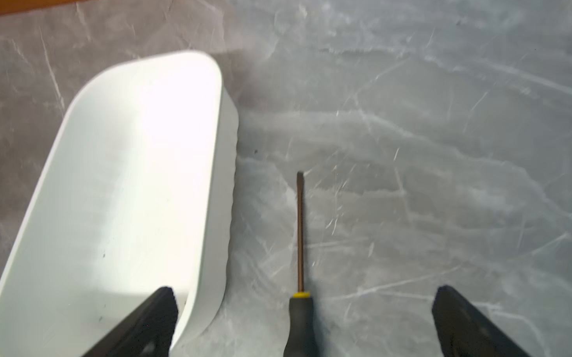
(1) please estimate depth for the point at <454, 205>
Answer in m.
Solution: 0.205 m
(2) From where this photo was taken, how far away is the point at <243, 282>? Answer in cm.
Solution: 23.7 cm
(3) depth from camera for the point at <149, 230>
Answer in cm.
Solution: 27.7 cm
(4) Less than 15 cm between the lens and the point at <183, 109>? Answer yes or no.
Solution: no
